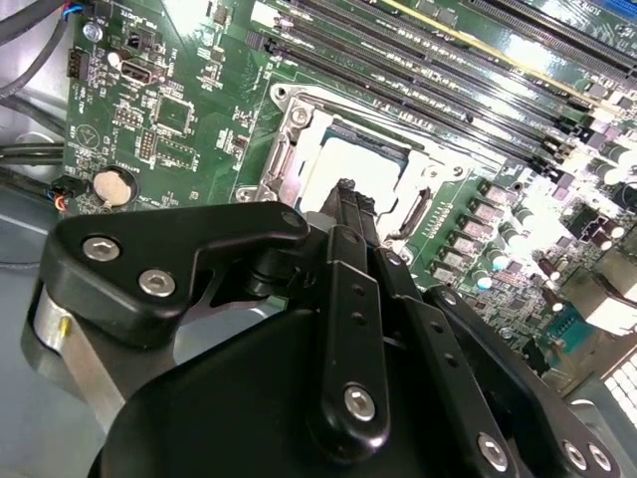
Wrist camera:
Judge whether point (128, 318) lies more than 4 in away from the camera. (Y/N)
N
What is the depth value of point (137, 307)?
0.066 m
